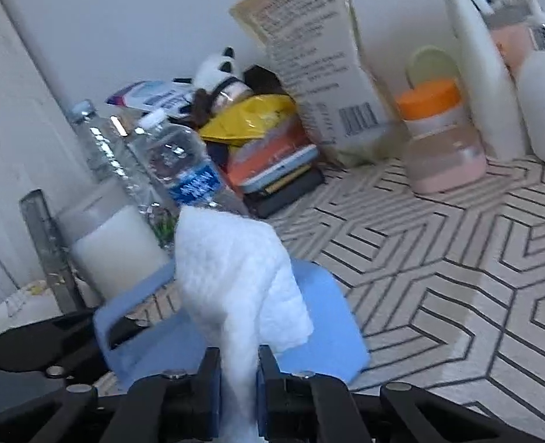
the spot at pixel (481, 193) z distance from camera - 0.289 m
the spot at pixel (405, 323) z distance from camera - 0.217 m
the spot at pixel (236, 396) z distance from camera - 0.116 m
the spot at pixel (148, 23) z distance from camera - 0.699 m
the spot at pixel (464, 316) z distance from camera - 0.199 m
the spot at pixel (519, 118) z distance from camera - 0.292 m
